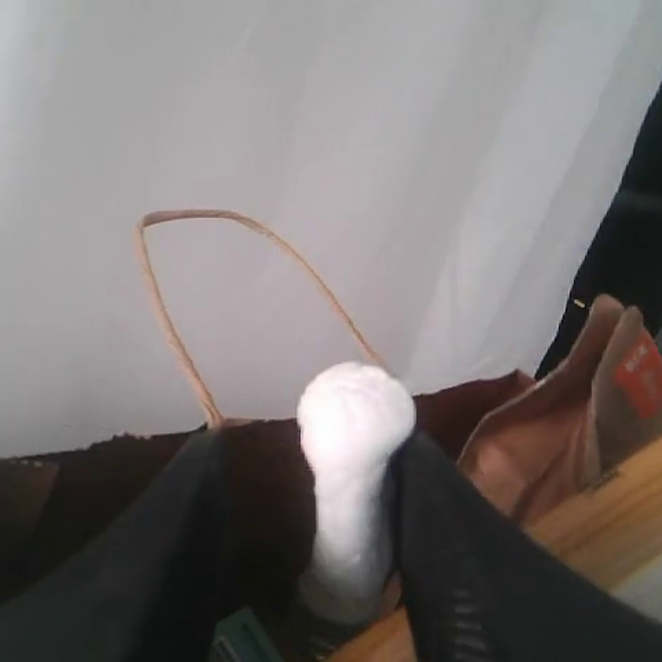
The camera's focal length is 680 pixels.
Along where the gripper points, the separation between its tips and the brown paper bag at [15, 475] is 19 mm.
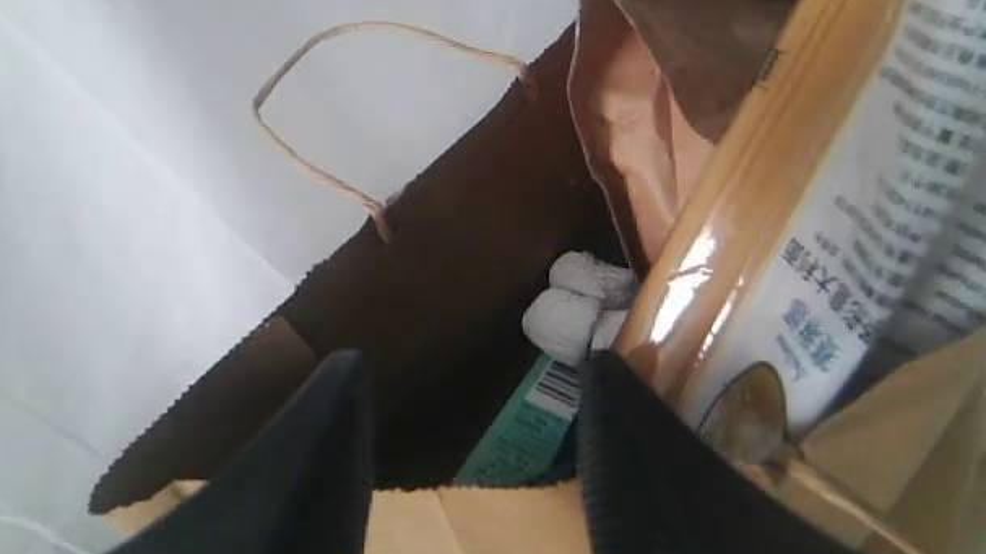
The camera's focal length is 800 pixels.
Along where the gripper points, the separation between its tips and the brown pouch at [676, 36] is 96 mm.
